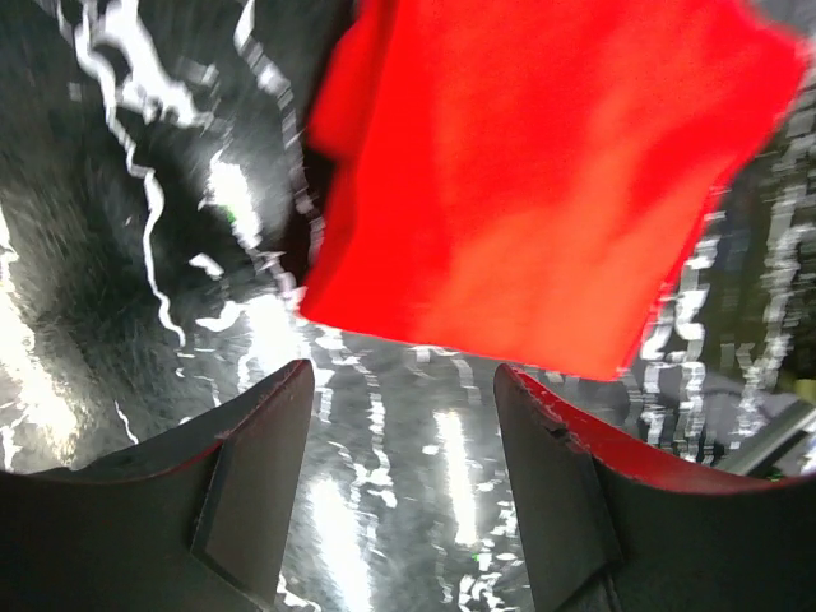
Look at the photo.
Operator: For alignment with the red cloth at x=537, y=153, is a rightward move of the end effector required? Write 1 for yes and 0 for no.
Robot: 1
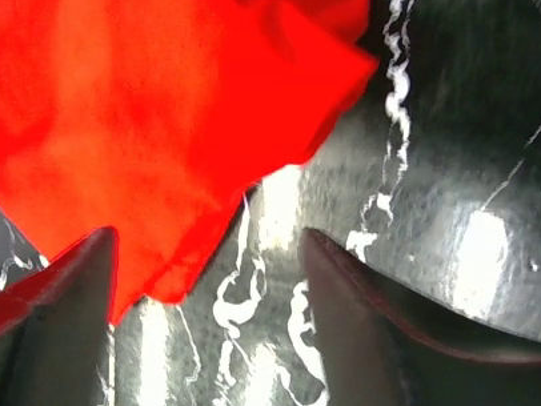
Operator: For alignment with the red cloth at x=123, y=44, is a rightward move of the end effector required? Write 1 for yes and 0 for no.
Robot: 0
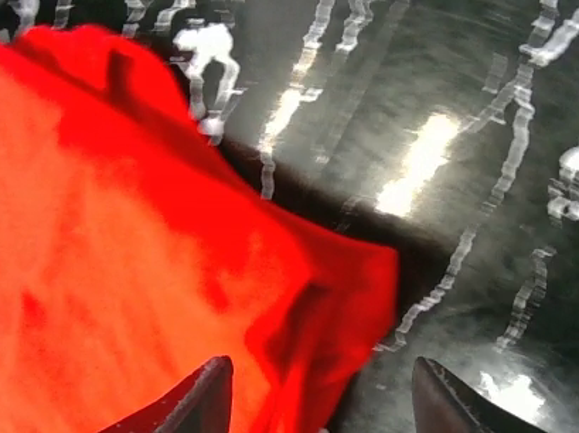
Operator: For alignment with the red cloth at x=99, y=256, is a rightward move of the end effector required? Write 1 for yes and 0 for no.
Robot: 0
